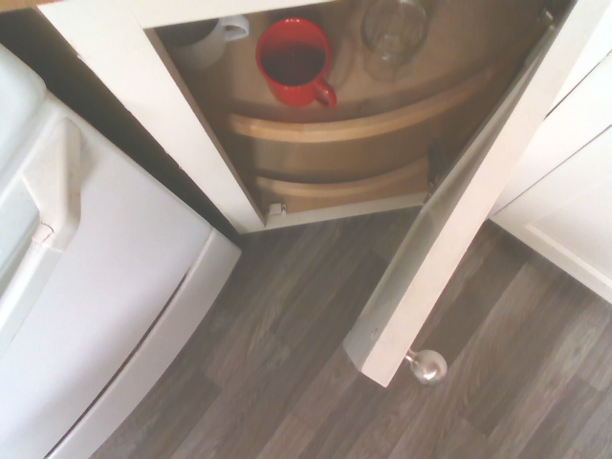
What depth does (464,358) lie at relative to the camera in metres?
1.110

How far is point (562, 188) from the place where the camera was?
0.818m

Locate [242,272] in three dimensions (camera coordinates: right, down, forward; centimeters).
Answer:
(-12.9, 9.5, 115.6)

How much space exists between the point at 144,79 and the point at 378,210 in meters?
0.700

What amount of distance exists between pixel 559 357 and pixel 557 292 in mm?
122

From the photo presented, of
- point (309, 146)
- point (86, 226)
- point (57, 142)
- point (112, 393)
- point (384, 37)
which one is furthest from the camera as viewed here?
point (309, 146)

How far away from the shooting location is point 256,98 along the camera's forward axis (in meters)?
0.760

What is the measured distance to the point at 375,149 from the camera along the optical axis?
3.451 feet

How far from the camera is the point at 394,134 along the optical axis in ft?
3.399

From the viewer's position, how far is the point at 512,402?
3.585ft

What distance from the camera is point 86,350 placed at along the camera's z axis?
0.723m

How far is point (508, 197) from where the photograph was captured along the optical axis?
37.46 inches

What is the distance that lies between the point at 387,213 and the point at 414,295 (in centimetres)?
82.0

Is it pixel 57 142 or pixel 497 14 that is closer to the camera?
pixel 57 142

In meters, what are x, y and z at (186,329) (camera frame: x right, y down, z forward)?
(-0.209, 0.182, 1.010)

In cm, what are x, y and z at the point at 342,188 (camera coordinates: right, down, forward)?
(6.4, -6.5, 104.1)

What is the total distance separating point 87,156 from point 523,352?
2.943ft

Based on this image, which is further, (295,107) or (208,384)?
(208,384)

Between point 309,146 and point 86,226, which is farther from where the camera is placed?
point 309,146

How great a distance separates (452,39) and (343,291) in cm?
56.0

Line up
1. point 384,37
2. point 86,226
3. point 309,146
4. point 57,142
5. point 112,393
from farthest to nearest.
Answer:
point 309,146, point 112,393, point 384,37, point 86,226, point 57,142

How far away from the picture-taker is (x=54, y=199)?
49.9cm

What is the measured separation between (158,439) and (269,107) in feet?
2.305
